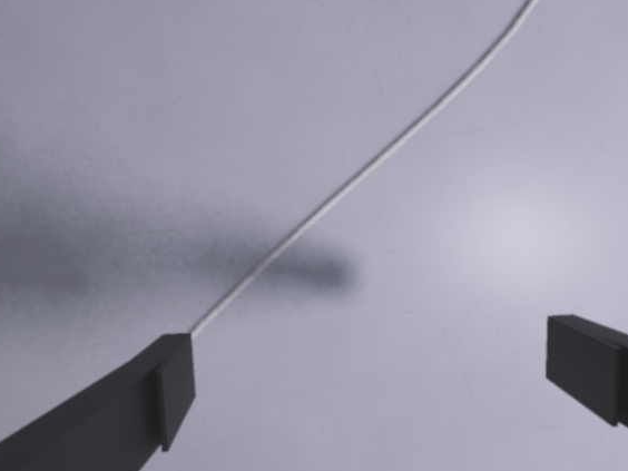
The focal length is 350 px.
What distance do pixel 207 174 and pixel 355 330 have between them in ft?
0.37

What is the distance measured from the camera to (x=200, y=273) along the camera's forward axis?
0.18 m

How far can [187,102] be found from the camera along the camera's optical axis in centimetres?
17.1

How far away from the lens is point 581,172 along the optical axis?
17.8 centimetres

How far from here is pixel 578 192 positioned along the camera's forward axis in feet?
0.59

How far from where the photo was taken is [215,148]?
17.4cm

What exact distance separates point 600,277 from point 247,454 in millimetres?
209

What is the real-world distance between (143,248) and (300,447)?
0.14m

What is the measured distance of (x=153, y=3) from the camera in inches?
6.55

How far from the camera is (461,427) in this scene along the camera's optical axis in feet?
0.62

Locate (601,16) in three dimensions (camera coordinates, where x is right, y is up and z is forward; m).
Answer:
(0.140, 0.107, 0.171)

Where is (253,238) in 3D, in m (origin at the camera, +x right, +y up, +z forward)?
(-0.032, -0.002, 0.179)

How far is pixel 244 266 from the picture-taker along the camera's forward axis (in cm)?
18.0

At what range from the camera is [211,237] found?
0.18 metres

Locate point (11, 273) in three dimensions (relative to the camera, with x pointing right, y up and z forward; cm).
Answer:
(-15.9, -2.0, 17.8)

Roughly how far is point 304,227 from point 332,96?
0.220 ft
